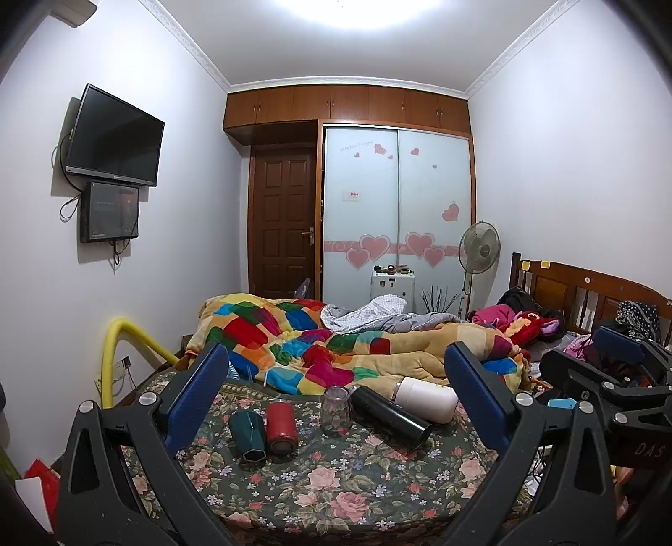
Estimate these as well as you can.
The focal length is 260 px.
Query: Give the depth of the surface at (x=311, y=348) relative to the camera.
A: 98 centimetres
B: 149 centimetres
Result: A
Query: From this vantage point, how far off is the surface at (x=232, y=278)?
A: 62 centimetres
B: 285 centimetres
C: 172 centimetres
D: 103 centimetres
Result: B
Query: Which sits further from the lens, the surface at (x=172, y=291) or the surface at (x=141, y=290)?
A: the surface at (x=141, y=290)
B: the surface at (x=172, y=291)
Result: B
Query: Estimate depth: the surface at (x=465, y=137).
A: 147 centimetres
B: 218 centimetres
Result: B
